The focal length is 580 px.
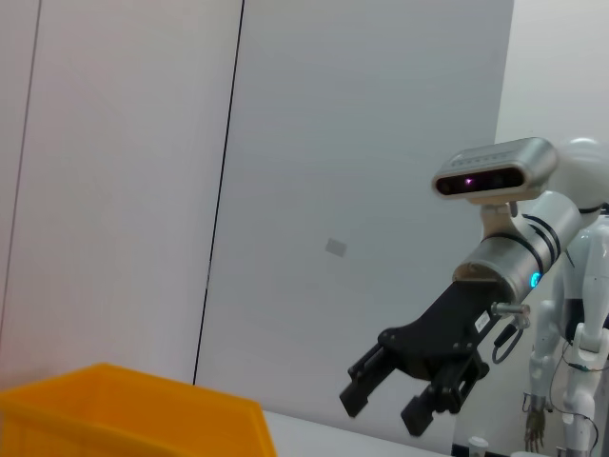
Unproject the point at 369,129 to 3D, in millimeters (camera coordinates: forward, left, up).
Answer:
(852, -105, 150)

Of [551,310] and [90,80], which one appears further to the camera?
[551,310]

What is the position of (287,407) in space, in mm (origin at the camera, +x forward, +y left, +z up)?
(871, 15, -265)

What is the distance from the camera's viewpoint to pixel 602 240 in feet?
5.796

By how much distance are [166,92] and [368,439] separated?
0.541 metres

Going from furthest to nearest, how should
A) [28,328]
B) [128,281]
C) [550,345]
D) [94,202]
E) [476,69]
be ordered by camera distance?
[550,345], [476,69], [128,281], [94,202], [28,328]

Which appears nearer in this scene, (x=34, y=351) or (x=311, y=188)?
(x=34, y=351)

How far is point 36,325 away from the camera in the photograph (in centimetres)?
57.6

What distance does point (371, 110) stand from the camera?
852mm

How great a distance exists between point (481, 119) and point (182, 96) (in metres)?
0.412

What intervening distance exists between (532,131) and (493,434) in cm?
131.2

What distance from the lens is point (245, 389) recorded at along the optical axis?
891mm

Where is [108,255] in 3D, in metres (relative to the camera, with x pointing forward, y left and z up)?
(0.668, 0.217, -0.028)

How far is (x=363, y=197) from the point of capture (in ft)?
2.801

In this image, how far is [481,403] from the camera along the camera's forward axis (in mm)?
2544

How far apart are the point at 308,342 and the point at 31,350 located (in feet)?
1.338

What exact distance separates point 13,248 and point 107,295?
0.155m

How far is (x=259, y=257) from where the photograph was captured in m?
0.892

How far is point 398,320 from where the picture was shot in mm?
838

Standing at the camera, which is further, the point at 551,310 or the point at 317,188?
the point at 551,310

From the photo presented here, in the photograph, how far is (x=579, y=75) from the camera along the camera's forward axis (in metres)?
2.446

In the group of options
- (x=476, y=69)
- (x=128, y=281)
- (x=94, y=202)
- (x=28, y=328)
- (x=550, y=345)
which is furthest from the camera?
(x=550, y=345)

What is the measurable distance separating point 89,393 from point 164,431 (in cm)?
8.6
